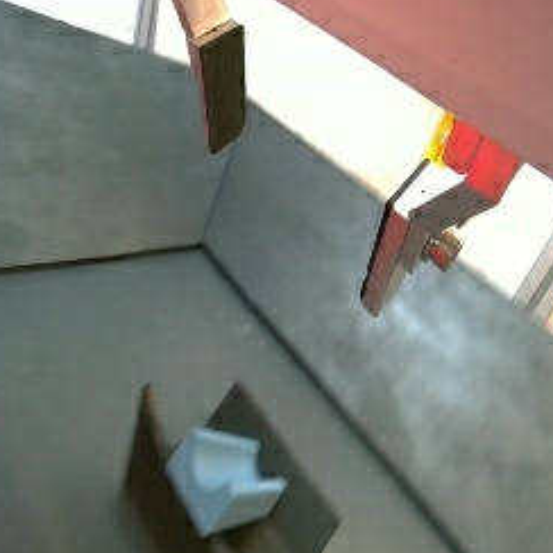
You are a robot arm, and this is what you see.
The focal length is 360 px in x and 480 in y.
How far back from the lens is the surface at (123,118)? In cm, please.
43 cm
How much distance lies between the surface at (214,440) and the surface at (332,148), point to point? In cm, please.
48 cm
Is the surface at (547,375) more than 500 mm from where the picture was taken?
nope
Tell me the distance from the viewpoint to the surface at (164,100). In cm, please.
48 cm
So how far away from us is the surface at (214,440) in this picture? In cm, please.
22 cm
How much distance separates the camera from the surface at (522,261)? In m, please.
0.47 m
